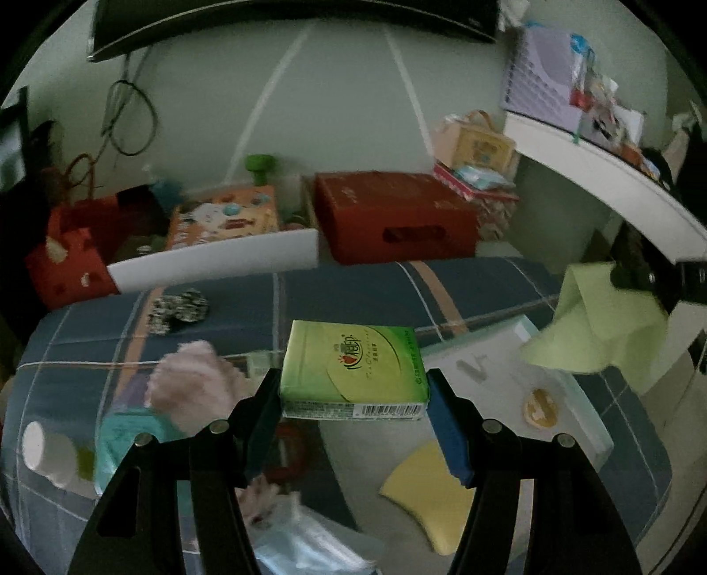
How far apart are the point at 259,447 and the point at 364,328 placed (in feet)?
0.247

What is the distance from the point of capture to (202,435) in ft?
0.227

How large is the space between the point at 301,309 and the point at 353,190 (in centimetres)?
33.3

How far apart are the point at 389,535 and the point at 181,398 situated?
0.752 ft

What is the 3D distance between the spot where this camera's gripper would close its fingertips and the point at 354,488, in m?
0.140

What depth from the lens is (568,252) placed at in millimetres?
1148

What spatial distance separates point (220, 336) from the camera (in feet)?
1.011

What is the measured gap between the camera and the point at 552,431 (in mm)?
227

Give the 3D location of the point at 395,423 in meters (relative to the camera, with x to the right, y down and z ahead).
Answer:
(0.041, 0.114, 0.244)

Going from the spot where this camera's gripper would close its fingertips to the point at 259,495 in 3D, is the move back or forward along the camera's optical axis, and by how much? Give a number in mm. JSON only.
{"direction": "forward", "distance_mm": 25}

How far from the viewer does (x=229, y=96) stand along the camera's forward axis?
0.451m

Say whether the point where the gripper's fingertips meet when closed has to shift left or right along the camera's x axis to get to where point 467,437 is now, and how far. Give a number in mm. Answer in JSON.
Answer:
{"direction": "right", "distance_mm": 36}

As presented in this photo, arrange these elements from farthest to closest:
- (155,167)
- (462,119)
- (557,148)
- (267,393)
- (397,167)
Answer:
1. (397,167)
2. (462,119)
3. (155,167)
4. (557,148)
5. (267,393)

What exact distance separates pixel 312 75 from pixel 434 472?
753mm

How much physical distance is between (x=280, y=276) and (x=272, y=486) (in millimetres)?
298

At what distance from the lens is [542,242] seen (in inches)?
41.02

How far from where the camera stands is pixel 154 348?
0.281m

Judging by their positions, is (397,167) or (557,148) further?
(397,167)

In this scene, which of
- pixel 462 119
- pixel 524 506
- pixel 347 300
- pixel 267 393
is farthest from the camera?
pixel 462 119

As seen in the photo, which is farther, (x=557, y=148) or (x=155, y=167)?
(x=155, y=167)

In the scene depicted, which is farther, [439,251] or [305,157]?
[305,157]

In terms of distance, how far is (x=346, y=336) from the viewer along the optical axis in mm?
127

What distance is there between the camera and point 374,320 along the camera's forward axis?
1.132 ft

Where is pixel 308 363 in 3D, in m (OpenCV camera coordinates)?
(-0.019, 0.025, 0.113)

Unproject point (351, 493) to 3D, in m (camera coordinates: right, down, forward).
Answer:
(0.000, 0.161, 0.193)

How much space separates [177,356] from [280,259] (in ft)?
0.800

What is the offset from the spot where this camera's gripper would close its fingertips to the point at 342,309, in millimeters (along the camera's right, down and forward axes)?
(-13, -28, 225)
